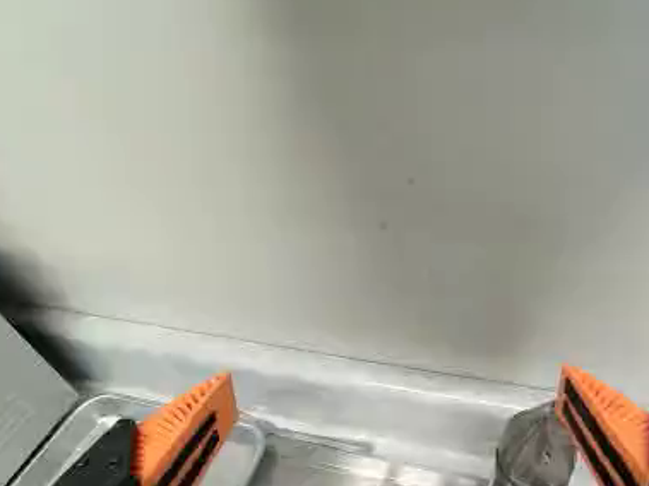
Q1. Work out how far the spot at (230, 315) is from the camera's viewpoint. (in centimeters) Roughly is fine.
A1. The spot at (230, 315) has a depth from the camera of 43 cm.

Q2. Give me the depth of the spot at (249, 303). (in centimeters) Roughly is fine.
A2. Relative to the camera, the spot at (249, 303) sits at a depth of 41 cm.

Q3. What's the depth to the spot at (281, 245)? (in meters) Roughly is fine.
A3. Relative to the camera, the spot at (281, 245) sits at a depth of 0.35 m.

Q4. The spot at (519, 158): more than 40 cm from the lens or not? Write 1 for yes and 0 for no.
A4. 0

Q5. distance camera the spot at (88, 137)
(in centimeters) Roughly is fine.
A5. From the viewpoint of this photo, the spot at (88, 137) is 35 cm away.

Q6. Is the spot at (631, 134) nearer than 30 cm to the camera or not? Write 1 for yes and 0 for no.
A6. 1

